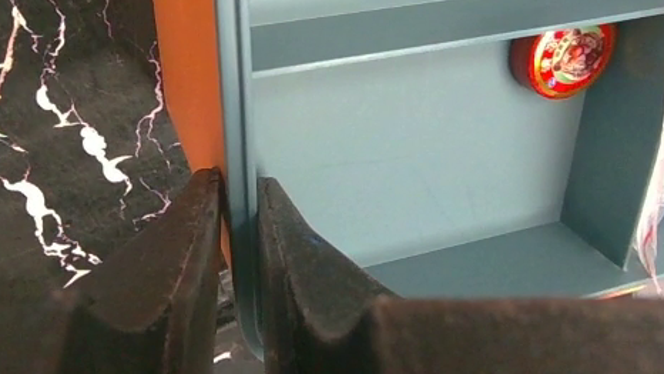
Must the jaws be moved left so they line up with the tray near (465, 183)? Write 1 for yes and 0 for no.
0
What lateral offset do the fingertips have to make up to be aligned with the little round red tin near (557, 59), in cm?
12.0 centimetres right.
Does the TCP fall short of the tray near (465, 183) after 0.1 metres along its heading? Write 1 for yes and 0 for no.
0
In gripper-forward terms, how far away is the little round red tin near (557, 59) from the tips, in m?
0.081 metres.
